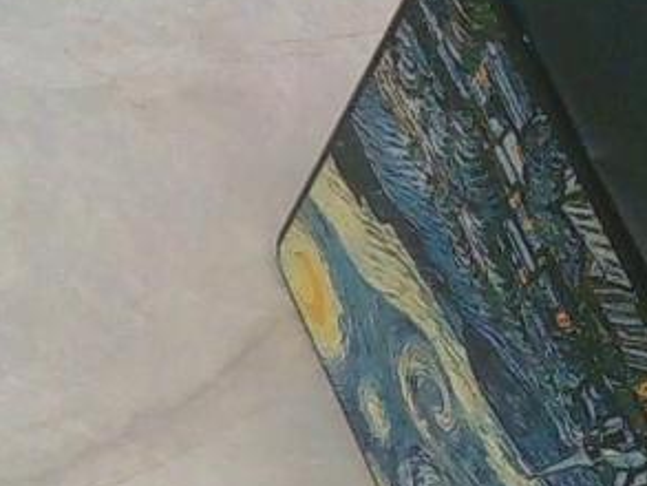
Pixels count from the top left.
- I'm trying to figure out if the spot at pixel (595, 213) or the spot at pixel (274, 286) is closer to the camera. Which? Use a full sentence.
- Between the spot at pixel (274, 286) and the spot at pixel (595, 213), the nearer to the camera turns out to be the spot at pixel (595, 213).
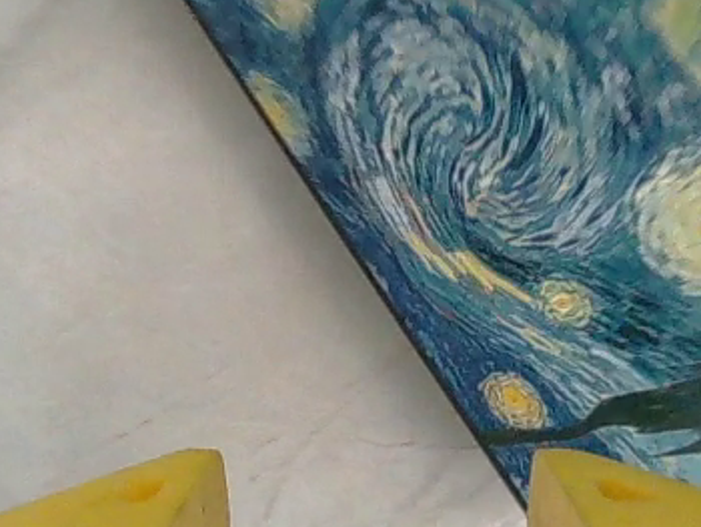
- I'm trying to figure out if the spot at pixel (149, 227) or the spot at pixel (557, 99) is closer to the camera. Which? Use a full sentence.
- Between the spot at pixel (557, 99) and the spot at pixel (149, 227), the nearer to the camera turns out to be the spot at pixel (557, 99).
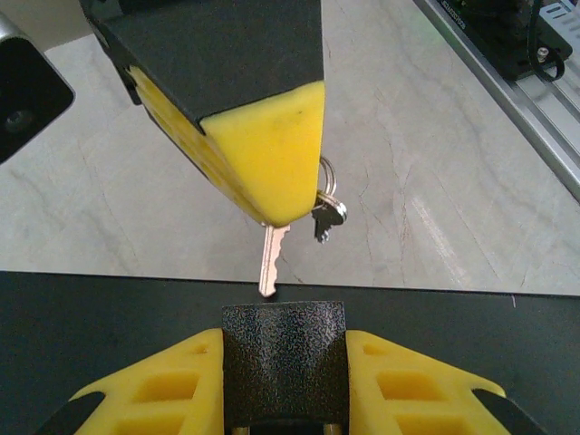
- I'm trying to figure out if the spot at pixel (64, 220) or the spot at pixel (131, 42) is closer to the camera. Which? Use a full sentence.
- Between the spot at pixel (131, 42) and the spot at pixel (64, 220), the nearer to the camera turns out to be the spot at pixel (131, 42).
